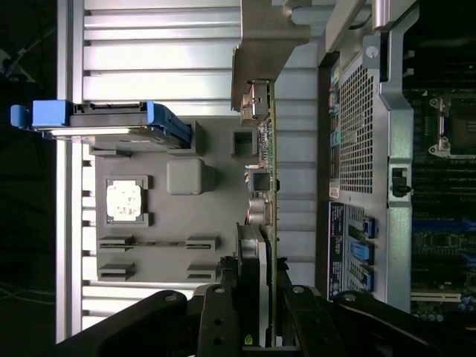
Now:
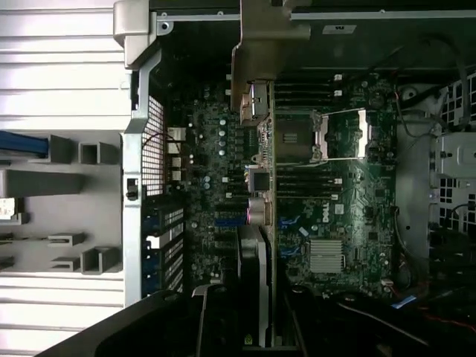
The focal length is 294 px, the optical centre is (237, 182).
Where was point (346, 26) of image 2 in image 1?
out of view
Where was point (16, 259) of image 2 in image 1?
[138, 268]
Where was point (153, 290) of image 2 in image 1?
hidden
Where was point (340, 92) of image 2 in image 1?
out of view
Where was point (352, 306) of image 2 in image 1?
on the gripper
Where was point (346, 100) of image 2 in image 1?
out of view
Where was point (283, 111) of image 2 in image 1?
[466, 94]
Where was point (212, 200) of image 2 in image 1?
hidden
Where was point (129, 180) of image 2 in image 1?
[395, 170]
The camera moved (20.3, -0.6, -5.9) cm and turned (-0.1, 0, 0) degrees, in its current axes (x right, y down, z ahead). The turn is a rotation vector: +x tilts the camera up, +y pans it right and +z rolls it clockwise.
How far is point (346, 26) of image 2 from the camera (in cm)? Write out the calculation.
Match in image 1: out of view, so can't triangulate
Depth by eye ≈ 27.1 cm
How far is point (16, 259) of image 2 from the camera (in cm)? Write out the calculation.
Match in image 1: (138, 268)
Lens distortion: small
Corrected for the turn = (138, 268) rotated by (0.1, 0, 0) degrees = (138, 267)
Disparity in x = 138 - 16 = 122 px
Pixels from centre = 138 - 237 = -99 px
Depth = (focal length * move right - pixels from centre * move ahead) / disparity = (294 * 20.3 - (-99) * (-5.9)) / 122 = (5968.2 - 584.1) / 122 = 5384.1 / 122 = 44.1 cm
